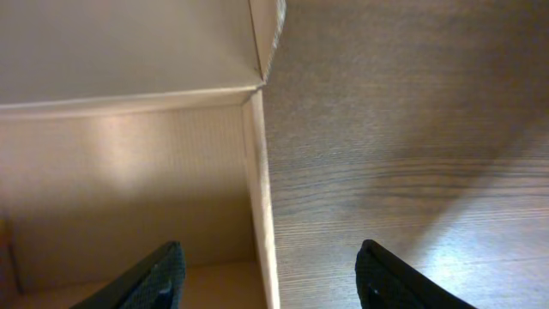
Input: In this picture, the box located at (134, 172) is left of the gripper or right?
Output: Left
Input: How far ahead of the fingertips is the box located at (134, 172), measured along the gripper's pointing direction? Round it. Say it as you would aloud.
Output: Twelve centimetres
